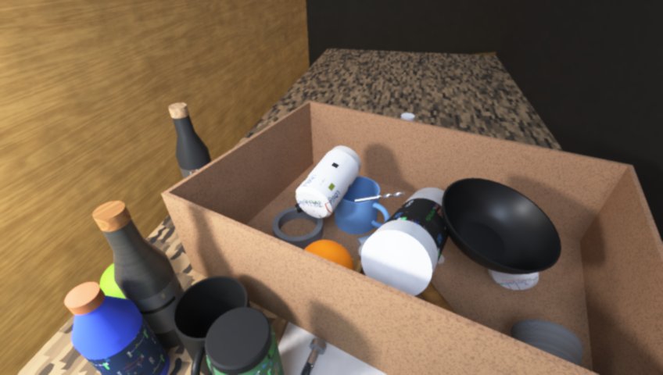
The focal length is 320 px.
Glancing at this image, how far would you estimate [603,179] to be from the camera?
20.57 inches

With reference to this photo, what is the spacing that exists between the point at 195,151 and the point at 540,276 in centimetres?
64.5

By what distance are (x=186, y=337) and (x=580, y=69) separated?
1.06 m

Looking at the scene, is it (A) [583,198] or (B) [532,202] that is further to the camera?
(A) [583,198]

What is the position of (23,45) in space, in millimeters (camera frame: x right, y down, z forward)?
(-472, -217, 485)

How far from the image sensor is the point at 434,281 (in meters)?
0.53

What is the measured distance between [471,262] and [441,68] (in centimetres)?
119.4

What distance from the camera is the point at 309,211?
1.793 ft

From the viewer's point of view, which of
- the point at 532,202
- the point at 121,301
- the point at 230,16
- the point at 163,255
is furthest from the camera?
the point at 230,16

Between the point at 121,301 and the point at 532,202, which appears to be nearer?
the point at 121,301

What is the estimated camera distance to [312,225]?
64.0cm

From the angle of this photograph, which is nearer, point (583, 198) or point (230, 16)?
point (583, 198)

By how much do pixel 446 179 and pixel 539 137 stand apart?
1.551 ft

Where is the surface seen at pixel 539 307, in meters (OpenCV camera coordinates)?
(0.319, 0.184, 0.487)

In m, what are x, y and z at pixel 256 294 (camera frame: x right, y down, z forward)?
(-0.114, 0.162, 0.480)

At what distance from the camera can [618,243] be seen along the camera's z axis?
45.3 centimetres

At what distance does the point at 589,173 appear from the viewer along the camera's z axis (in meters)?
0.53

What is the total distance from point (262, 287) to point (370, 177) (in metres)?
0.40

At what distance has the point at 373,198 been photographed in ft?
1.87

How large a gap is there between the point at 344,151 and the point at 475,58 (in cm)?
138.6

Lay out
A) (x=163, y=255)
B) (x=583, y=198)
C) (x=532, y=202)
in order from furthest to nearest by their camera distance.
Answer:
(x=583, y=198) → (x=532, y=202) → (x=163, y=255)

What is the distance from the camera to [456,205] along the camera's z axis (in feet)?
1.63

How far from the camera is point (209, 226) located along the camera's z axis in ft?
1.43
